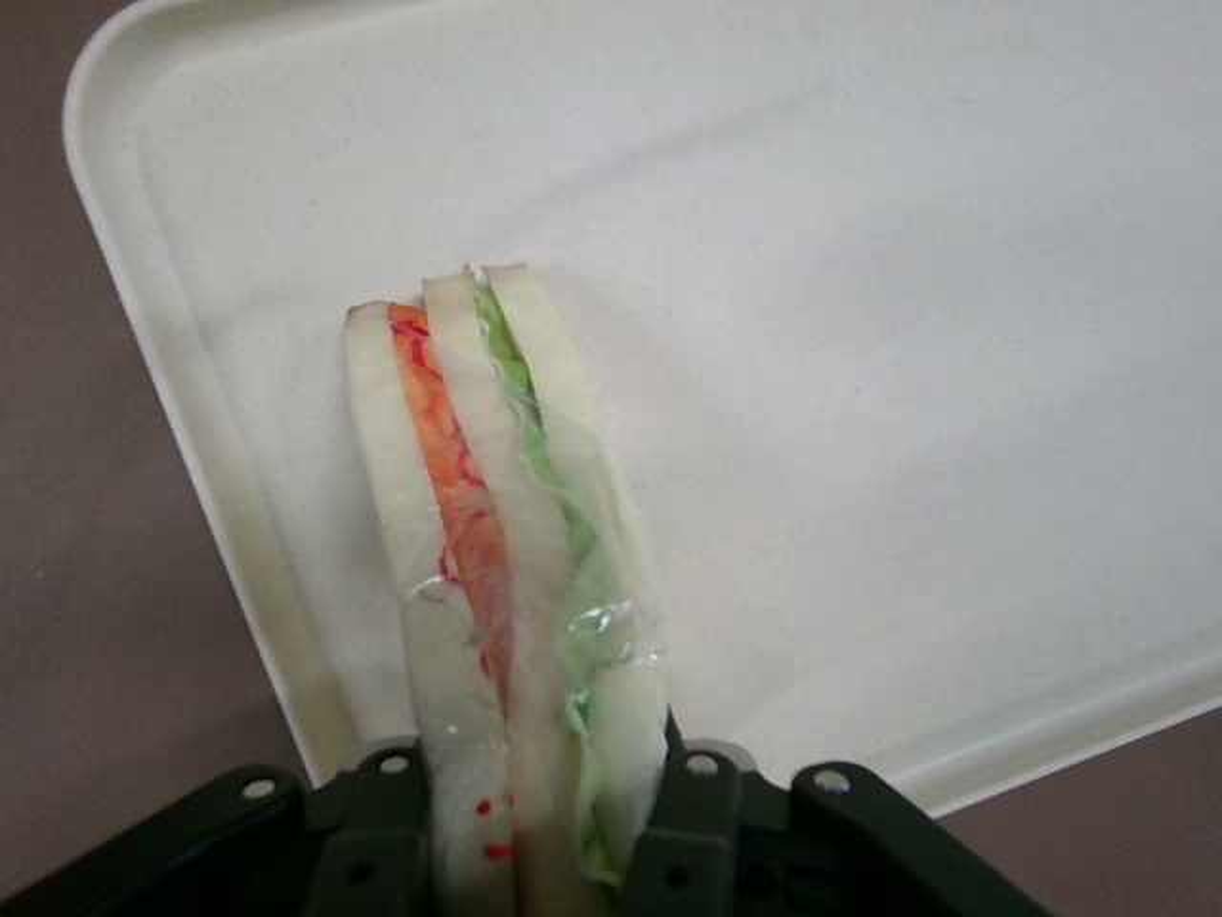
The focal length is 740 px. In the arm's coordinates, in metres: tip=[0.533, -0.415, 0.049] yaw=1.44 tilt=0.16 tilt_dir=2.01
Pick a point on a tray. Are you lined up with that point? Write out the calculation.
Tray: pixel (881, 266)
Where the gripper would land: (561, 705)
Offset right in the image ≈ 0.096 m
Offset up in the image ≈ 0.104 m
Image right, in the arm's axes = (cos(yaw), sin(yaw)) = (cos(1.44), sin(1.44)) = (0.130, 0.991)
Image up, in the arm's axes = (-sin(yaw), cos(yaw)) = (-0.991, 0.130)
Move = offset right × image right + offset up × image up = 0.096 × (0.130, 0.991) + 0.104 × (-0.991, 0.130) = (-0.091, 0.109) m
New position = tip + move = (0.533, -0.415) + (-0.091, 0.109) = (0.442, -0.306) m
Length of the move = √((-0.091)² + 0.109²) = 0.142 m
Lined up (within 0.02 m)? 0.142 ≥ 0.02, so no
